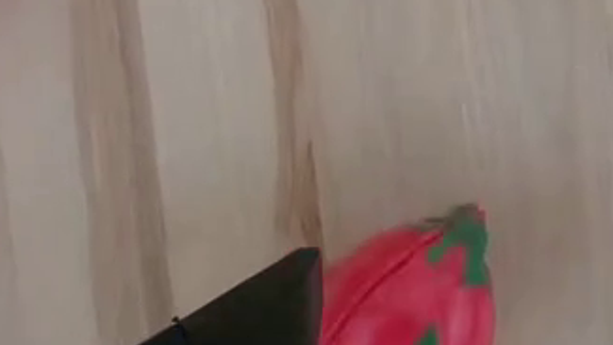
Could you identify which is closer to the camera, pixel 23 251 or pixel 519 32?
pixel 519 32

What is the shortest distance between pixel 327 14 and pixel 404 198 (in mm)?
61

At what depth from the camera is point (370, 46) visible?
0.185 meters

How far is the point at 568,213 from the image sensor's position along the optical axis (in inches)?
6.99

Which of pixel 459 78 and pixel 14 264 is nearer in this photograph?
pixel 459 78

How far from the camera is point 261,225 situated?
0.191 m

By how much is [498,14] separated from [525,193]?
0.182 ft

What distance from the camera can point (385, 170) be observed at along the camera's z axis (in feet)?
0.608

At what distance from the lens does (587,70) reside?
0.575 ft

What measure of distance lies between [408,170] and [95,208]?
0.095 m

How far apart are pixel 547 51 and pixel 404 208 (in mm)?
65

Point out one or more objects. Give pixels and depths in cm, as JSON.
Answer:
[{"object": "red fruit", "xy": [404, 334], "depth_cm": 14.1}]

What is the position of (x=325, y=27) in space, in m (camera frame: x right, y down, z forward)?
(0.006, -0.044, 0.187)

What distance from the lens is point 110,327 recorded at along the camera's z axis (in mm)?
199

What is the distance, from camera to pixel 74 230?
0.199 metres

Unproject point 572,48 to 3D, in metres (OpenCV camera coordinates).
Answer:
(0.081, -0.038, 0.176)

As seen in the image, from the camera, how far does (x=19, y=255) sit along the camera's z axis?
202 mm

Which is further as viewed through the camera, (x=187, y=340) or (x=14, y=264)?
(x=14, y=264)
